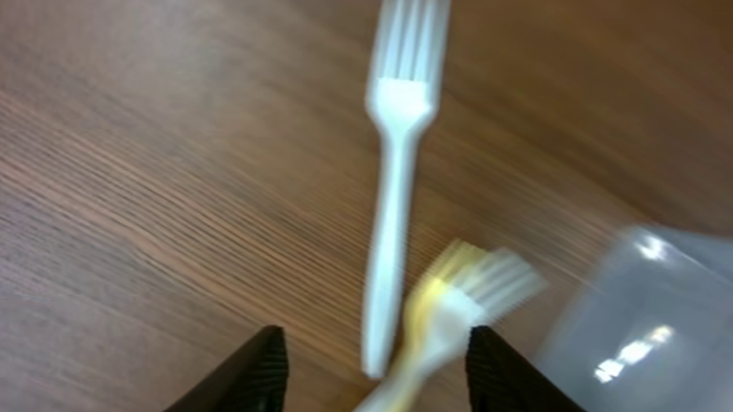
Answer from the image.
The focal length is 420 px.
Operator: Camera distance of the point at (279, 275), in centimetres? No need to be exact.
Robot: 20 centimetres
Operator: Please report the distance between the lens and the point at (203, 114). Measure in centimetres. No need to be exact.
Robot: 19 centimetres
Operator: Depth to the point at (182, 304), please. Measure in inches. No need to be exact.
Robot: 8 inches
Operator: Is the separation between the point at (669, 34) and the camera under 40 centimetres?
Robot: yes
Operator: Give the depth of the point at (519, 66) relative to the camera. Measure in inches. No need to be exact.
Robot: 8 inches
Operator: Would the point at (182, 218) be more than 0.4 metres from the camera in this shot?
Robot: no
